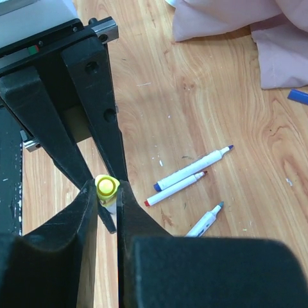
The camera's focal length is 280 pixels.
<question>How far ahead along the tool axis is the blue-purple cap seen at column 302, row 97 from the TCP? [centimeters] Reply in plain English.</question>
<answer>In the gripper's forward direction, the gap from the tips to the blue-purple cap seen at column 302, row 97 measures 19.3cm.</answer>
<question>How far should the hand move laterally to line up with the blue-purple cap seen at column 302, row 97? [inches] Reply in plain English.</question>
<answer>Compared with the fingertips, the blue-purple cap seen at column 302, row 97 sits off to the side by 9.2in right.</answer>
